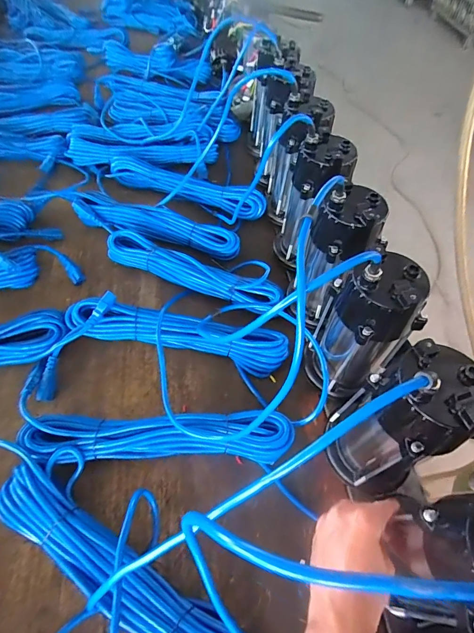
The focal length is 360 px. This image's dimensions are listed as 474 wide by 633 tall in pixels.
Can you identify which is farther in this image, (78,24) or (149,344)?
(78,24)

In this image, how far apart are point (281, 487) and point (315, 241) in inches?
13.28

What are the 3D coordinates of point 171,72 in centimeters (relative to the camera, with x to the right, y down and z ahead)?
(-20.5, -75.9, 110.6)

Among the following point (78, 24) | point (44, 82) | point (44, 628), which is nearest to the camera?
point (44, 628)

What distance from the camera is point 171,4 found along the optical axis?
1.48 metres

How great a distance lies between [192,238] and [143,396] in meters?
0.32

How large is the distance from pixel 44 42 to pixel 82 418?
1401 mm

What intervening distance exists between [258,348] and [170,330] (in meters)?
0.14

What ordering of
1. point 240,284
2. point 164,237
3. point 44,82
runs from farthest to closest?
point 44,82 → point 164,237 → point 240,284

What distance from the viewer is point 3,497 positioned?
0.42 m

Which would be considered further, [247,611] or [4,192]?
[4,192]

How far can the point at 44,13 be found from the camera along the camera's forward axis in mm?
1398

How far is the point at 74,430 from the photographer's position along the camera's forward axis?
46.8 centimetres

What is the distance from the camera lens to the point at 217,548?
1.439ft

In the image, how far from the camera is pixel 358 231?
0.45 metres

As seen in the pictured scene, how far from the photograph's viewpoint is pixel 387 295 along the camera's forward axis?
385 mm

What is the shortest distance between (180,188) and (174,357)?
1.351ft

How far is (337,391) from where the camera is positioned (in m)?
0.53

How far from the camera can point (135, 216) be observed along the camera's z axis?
2.318 ft

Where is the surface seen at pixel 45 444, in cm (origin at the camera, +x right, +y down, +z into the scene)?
(-24.3, 16.3, 45.2)

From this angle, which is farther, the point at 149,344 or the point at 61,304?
the point at 61,304

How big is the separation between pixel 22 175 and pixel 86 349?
0.52 metres

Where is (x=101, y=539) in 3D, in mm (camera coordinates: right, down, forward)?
(-155, 254, 406)
